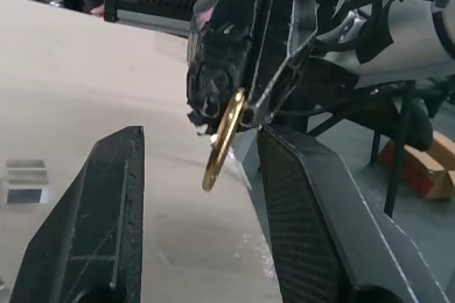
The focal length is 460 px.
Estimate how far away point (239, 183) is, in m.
0.42
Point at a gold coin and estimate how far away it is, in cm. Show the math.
Position in the image: (232, 115)
Opposite edges: (205, 188), (242, 88)
Span in pixels = sqrt((242 - 205)^2 + (188 - 88)^2) = 107 px
Physical span ≈ 2.4 cm
Distance = focal length * physical span / span in pixels = 460 * 2.4 / 107 = 10.3 cm
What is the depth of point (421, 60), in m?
0.30
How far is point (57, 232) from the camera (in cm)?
6.5
